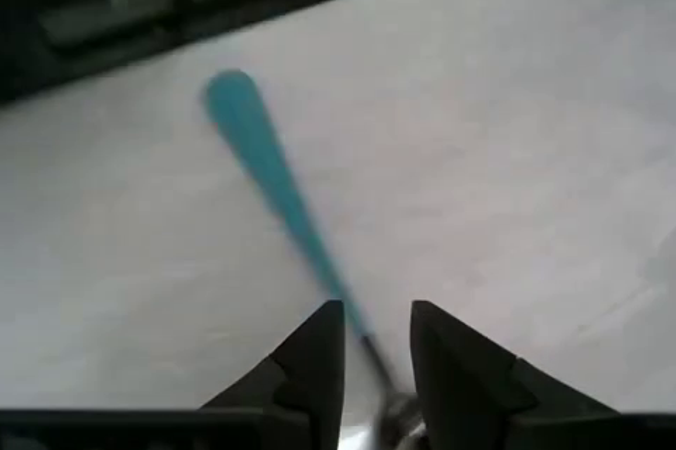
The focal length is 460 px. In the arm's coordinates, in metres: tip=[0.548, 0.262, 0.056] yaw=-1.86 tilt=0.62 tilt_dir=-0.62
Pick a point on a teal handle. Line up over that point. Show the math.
Teal handle: pixel (267, 177)
Where the gripper would land: (334, 327)
Offset right in the image ≈ -0.024 m
Offset up in the image ≈ 0.050 m
Image right, in the arm's axes = (cos(yaw), sin(yaw)) = (cos(-1.86), sin(-1.86)) = (-0.285, -0.958)
Image up, in the arm's axes = (-sin(yaw), cos(yaw)) = (0.958, -0.285)
Move = offset right × image right + offset up × image up = -0.024 × (-0.285, -0.958) + 0.050 × (0.958, -0.285) = (0.055, 0.009) m
Target = tip + move = (0.548, 0.262) + (0.055, 0.009) = (0.603, 0.271) m
Length of the move = √(0.055² + 0.009²) = 0.056 m
Lined up before the move (within 0.02 m)? 0.056 ≥ 0.02, so no
